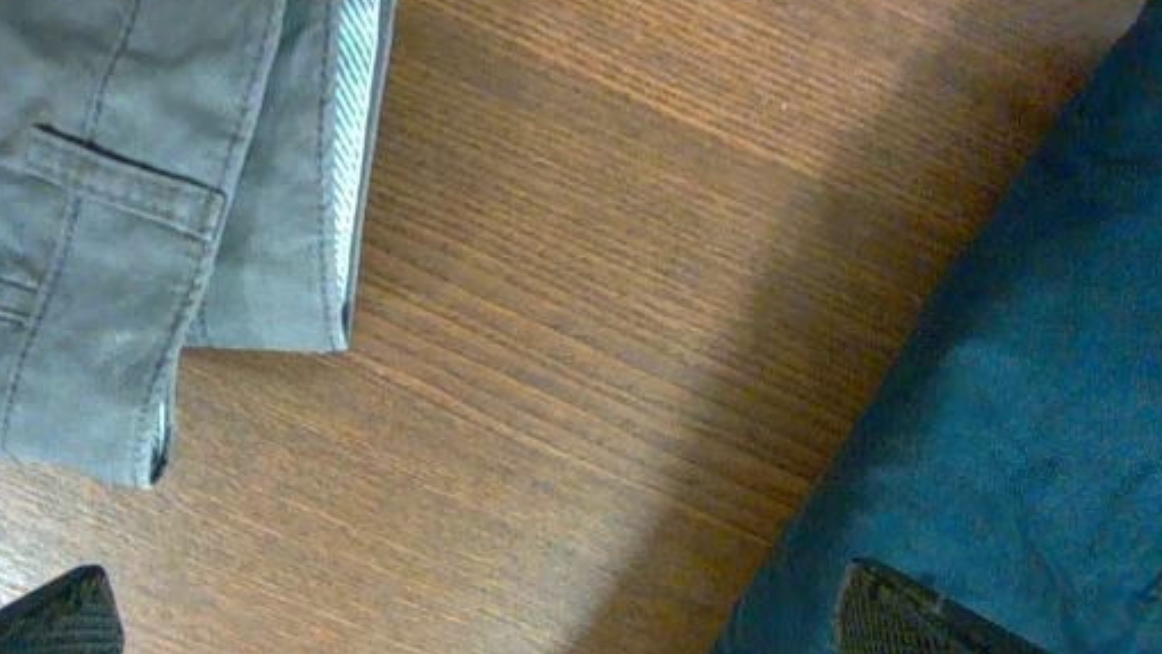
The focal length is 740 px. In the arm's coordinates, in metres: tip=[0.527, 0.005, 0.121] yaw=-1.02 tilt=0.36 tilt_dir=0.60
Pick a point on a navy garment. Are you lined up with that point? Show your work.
Navy garment: pixel (1015, 484)
Spot straight below the gripper: (486, 413)
Error right in the picture ≈ 0.127 m
Error up in the picture ≈ -0.007 m
Picture right, in the arm's axes = (cos(yaw), sin(yaw)) = (cos(-1.02), sin(-1.02)) = (0.523, -0.852)
Picture up, in the arm's axes = (-sin(yaw), cos(yaw)) = (0.852, 0.523)
Move = error right * picture right + error up * picture up = 0.127 * (0.523, -0.852) + (-0.007) * (0.852, 0.523) = (0.060, -0.112) m
New position = tip + move = (0.527, 0.005) + (0.060, -0.112) = (0.587, -0.107) m
Length of the move = sqrt(0.060^2 + (-0.112)^2) = 0.127 m
Lined up (within 0.02 m)? 0.127 >= 0.02, so no
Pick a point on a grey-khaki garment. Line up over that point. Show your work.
Grey-khaki garment: pixel (67, 108)
Spot straight below the gripper: (486, 413)
Error right in the picture ≈ -0.098 m
Error up in the picture ≈ 0.079 m
Picture right, in the arm's axes = (cos(yaw), sin(yaw)) = (cos(-1.02), sin(-1.02)) = (0.523, -0.852)
Picture up, in the arm's axes = (-sin(yaw), cos(yaw)) = (0.852, 0.523)
Move = error right * picture right + error up * picture up = -0.098 * (0.523, -0.852) + 0.079 * (0.852, 0.523) = (0.016, 0.125) m
New position = tip + move = (0.527, 0.005) + (0.016, 0.125) = (0.543, 0.130) m
Length of the move = sqrt(0.016^2 + 0.125^2) = 0.126 m
Lined up before moving (within 0.02 m)? 0.126 >= 0.02, so no
